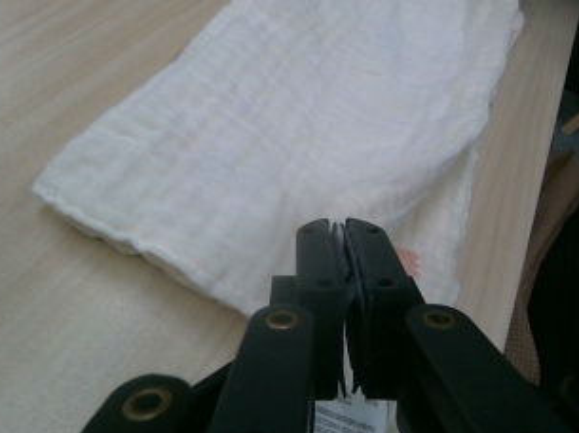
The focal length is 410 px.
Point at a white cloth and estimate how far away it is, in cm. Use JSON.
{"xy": [310, 118], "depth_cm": 18.0}
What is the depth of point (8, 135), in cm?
14.1
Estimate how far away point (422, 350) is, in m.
0.065
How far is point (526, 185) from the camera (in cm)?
19.7
